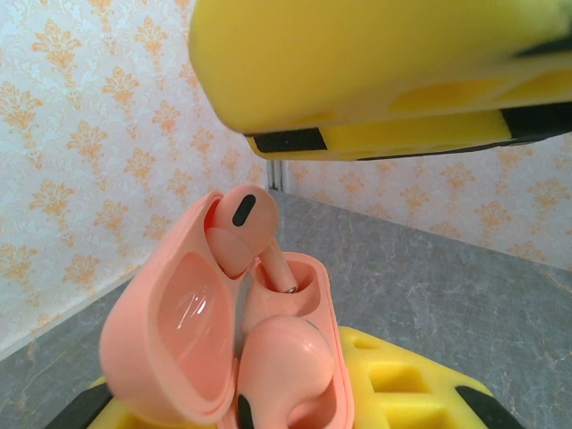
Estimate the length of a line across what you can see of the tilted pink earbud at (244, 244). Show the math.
True size ≈ 1.5 cm
Endpoints: (212, 252), (274, 237)
Size in pixels = √((274 − 212)² + (252 − 237)²) = 64 px
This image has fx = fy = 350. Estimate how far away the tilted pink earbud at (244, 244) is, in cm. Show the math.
Depth = focal length × true size ÷ size in pixels = 350 × 1.5 ÷ 64 = 8.2 cm
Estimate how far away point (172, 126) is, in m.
0.615
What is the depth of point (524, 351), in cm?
42.6
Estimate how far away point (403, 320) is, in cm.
47.7
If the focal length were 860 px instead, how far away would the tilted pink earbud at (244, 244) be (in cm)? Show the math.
Depth = focal length × true size ÷ size in pixels = 860 × 1.5 ÷ 64 = 20.2 cm
